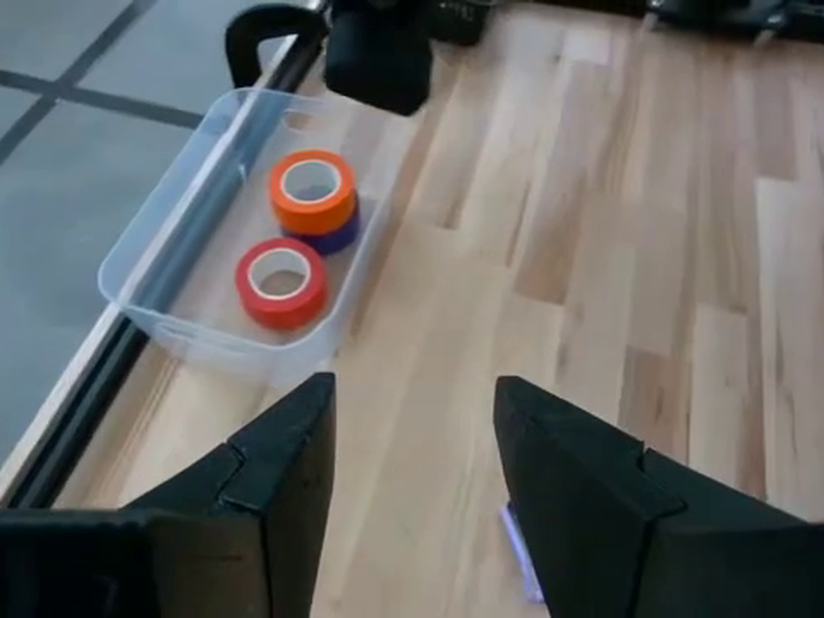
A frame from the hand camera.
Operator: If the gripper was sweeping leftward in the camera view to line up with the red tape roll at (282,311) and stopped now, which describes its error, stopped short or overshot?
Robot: stopped short
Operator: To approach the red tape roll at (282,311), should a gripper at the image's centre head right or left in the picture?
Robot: left
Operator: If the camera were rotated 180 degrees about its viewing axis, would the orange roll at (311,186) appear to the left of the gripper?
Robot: no
